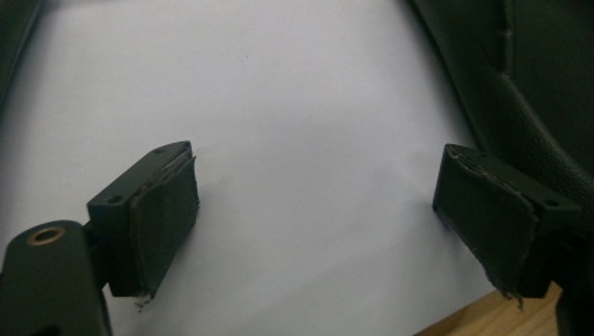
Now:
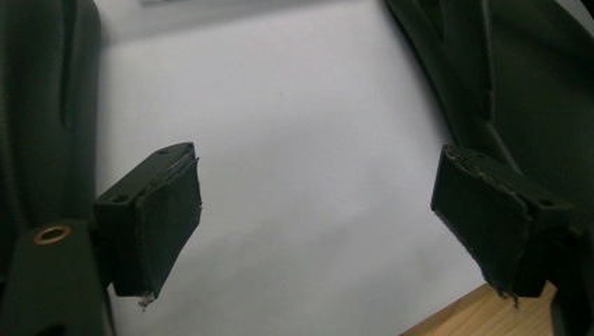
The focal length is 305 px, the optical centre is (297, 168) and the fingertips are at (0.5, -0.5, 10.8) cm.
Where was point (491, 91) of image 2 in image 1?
[506, 32]
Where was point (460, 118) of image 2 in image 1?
[466, 73]
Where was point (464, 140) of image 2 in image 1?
[472, 102]
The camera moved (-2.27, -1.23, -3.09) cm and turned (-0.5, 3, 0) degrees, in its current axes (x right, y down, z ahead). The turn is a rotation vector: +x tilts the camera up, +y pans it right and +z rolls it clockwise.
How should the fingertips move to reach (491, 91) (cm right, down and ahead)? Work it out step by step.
Match in image 1: (506, 32)
Lens distortion: small
Without the rotation = (506, 32) rotated by (0.5, -3, 0) degrees = (484, 33)
Shift in y = 33 - 91 = -58 px
Pixels from centre = 33 - 168 = -135 px
Depth = (focal length × move down - pixels from centre × move ahead) / shift = (305 × (-1.23) - (-135) × (-3.09)) / (-58) = (-375.15 - 417.15) / (-58) = -792.3 / (-58) = 13.7 cm
Right of the camera = (x - centre x) × depth / focal length = (491 - 297) × 13.7 / 305 = 8.7 cm
Down from the camera = (y - centre y) × depth / focal length = (91 - 168) × 13.7 / 305 = -3.5 cm
Offset = (right, down, depth) - fingertips = (8.7, -3.5, 13.7) - (0.5, -0.5, 10.8) = (8.2, -3.0, 2.9) cm
Would the fingertips close on that exact spot? no
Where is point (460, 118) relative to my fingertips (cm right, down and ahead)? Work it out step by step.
Match in image 1: (466, 73)
Lens distortion: small
Without the rotation = (466, 73) rotated by (0.5, -3, 0) degrees = (446, 73)
Shift in y = 73 - 118 = -45 px
Pixels from centre = 73 - 168 = -95 px
Depth = (focal length × move down - pixels from centre × move ahead) / shift = (305 × (-1.23) - (-95) × (-3.09)) / (-45) = (-375.15 - 293.55) / (-45) = -668.7 / (-45) = 14.9 cm
Right of the camera = (x - centre x) × depth / focal length = (460 - 297) × 14.9 / 305 = 8.0 cm
Down from the camera = (y - centre y) × depth / focal length = (118 - 168) × 14.9 / 305 = -2.4 cm
Offset = (right, down, depth) - fingertips = (8.0, -2.4, 14.9) - (0.5, -0.5, 10.8) = (7.5, -1.9, 4.1) cm
Would the fingertips close on that exact spot? no
